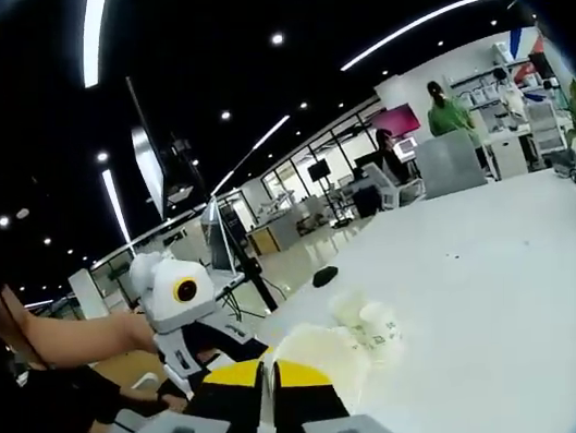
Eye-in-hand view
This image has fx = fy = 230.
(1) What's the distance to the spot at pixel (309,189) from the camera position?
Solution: 548.1 centimetres.
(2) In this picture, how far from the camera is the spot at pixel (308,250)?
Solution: 414.8 centimetres.
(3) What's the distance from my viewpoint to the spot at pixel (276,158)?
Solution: 570.0 centimetres.
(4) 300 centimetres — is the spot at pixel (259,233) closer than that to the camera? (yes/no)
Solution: No.
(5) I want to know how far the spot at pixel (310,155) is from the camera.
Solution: 561.8 centimetres.
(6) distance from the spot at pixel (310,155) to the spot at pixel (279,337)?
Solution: 545.6 centimetres.
